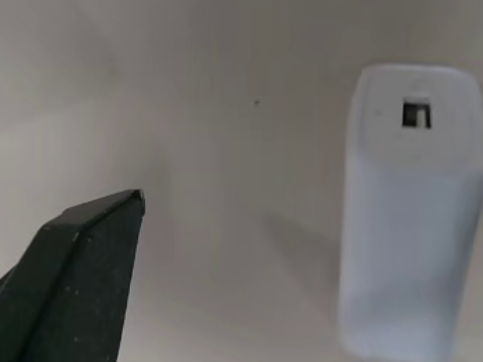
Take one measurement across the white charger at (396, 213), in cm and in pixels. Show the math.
Physical size ≈ 2.4 cm
Endpoints: (342, 211), (477, 218)
Size in the image = √((477 − 342)² + (218 − 211)²) = 135 px
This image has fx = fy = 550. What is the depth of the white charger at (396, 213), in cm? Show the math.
Distance = focal length × physical size / size in the image = 550 × 2.4 / 135 = 9.8 cm
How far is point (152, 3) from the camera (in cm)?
11.1
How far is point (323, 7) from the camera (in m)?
0.105
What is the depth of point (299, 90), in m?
0.117
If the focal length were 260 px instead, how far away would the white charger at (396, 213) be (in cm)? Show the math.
Distance = focal length × physical size / size in the image = 260 × 2.4 / 135 = 4.6 cm
